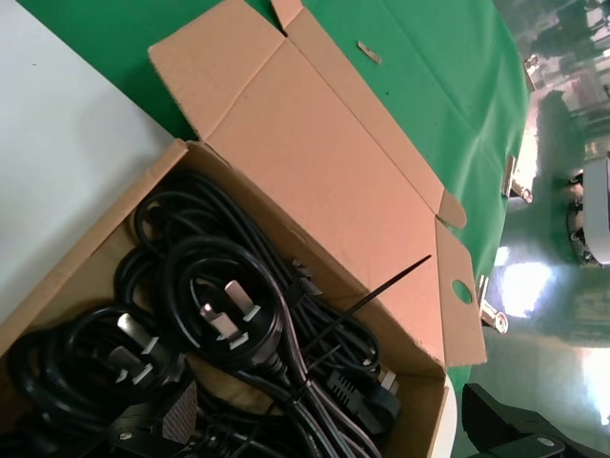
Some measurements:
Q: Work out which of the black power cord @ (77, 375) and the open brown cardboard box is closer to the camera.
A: black power cord
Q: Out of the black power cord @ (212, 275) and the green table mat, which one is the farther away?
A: green table mat
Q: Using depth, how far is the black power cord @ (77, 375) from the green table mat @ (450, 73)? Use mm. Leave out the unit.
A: 508
